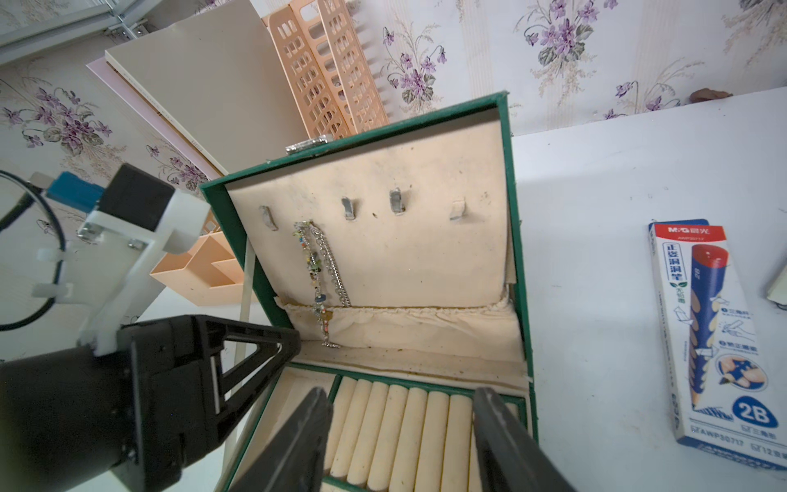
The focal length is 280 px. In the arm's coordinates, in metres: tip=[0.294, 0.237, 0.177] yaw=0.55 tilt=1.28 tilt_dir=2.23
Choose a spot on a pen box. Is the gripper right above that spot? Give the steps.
Pen box: pixel (722, 411)
Spot straight below the gripper: (463, 469)
Offset right in the image ~ 0.164 m
Offset up in the image ~ 0.026 m
Image right, in the arm's axes = (cos(yaw), sin(yaw)) = (cos(0.55), sin(0.55)) = (0.853, 0.523)
Image up, in the arm's axes = (-sin(yaw), cos(yaw)) = (-0.523, 0.853)
Move = offset right * image right + offset up * image up = 0.164 * (0.853, 0.523) + 0.026 * (-0.523, 0.853) = (0.126, 0.108) m
Goal = tip + move = (0.294, 0.237) + (0.126, 0.108) = (0.420, 0.345) m
Length of the move = sqrt(0.126**2 + 0.108**2) = 0.166 m
Lined up (within 0.02 m)? 0.166 >= 0.02, so no
